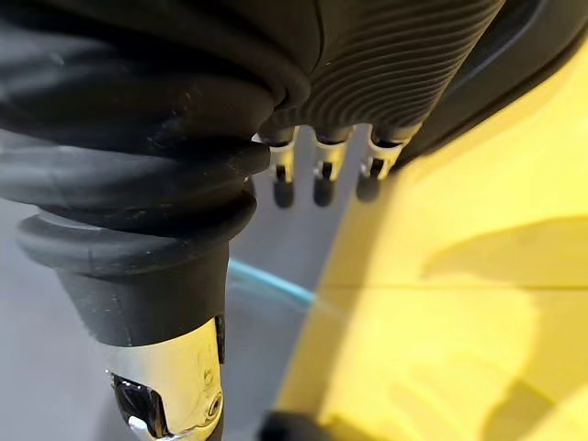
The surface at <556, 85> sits 18 cm from the camera.
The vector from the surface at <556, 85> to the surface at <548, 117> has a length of 2 cm.
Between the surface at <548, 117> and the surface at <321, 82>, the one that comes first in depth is the surface at <321, 82>.
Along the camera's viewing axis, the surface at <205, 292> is 6 cm out.
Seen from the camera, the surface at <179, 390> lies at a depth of 7 cm.
